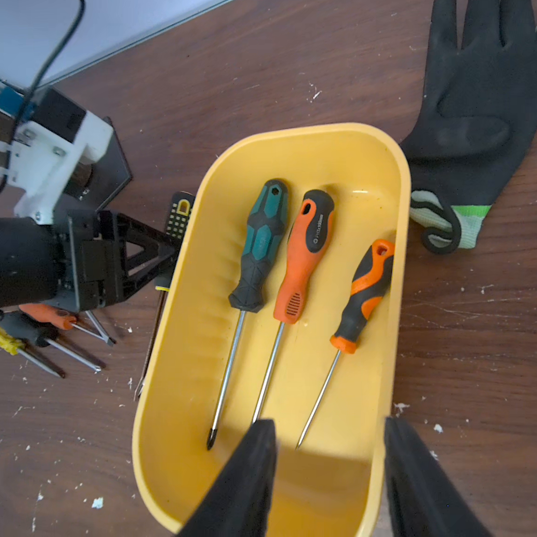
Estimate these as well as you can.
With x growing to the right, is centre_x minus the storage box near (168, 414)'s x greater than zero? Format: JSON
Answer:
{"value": "yes"}
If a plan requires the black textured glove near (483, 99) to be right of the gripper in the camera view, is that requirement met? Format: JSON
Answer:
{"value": "yes"}
